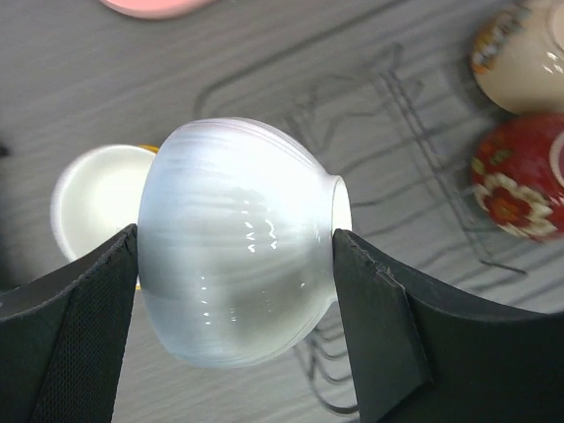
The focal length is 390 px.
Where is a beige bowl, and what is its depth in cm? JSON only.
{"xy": [517, 58], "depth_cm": 32.3}
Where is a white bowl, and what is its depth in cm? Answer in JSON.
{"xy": [242, 211], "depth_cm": 12.5}
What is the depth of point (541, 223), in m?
0.311
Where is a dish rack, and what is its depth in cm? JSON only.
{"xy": [379, 93], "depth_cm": 39.2}
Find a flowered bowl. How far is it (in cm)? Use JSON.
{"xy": [519, 157], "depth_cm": 30.8}
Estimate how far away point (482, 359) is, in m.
0.058
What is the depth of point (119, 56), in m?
0.407
